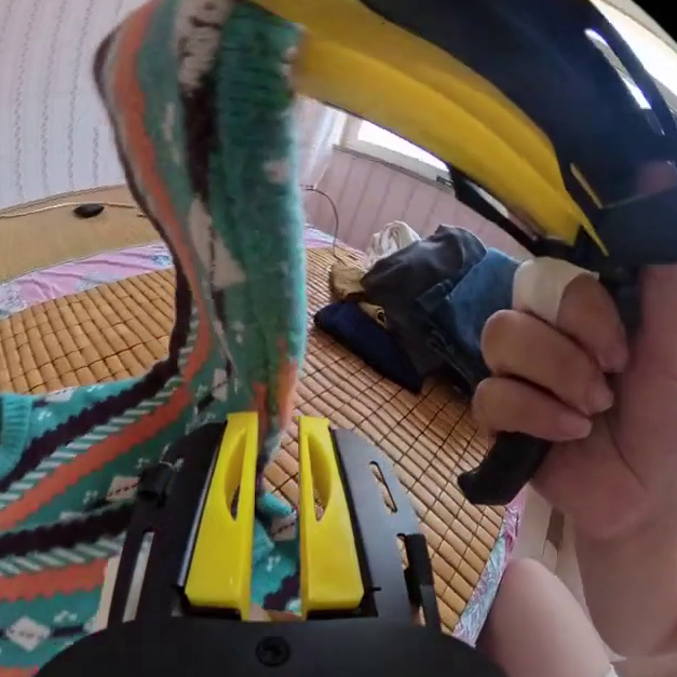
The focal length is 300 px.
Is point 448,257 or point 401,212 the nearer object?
point 448,257

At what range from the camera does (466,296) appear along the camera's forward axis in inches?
20.22

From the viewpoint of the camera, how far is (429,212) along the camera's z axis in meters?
1.452

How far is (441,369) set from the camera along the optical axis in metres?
0.554

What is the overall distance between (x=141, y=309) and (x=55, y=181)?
117.7 cm

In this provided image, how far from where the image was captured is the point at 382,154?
5.034 feet

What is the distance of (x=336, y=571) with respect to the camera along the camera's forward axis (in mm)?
56

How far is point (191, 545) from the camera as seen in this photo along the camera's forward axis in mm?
55

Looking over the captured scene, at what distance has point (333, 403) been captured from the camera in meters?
0.430

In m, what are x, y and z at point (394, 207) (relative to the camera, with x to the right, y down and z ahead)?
(0.296, -0.669, 1.516)

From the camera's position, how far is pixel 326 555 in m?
0.060

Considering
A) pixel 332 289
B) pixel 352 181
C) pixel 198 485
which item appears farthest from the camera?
pixel 352 181

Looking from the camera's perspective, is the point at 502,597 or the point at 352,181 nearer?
the point at 502,597

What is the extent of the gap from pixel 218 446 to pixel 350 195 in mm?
1714

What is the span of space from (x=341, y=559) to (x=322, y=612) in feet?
0.045

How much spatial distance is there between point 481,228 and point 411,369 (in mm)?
1154

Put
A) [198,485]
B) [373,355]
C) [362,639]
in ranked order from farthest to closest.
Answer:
[373,355] → [198,485] → [362,639]

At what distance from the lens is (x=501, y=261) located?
1.852 feet

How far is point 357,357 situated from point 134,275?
0.474 m

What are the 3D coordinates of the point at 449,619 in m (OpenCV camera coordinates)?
(0.137, 0.283, 0.223)

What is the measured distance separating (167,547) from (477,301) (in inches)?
21.69

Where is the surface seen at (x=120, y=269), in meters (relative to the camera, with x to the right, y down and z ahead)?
(-0.446, -0.172, 0.539)

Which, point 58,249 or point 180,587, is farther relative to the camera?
point 58,249
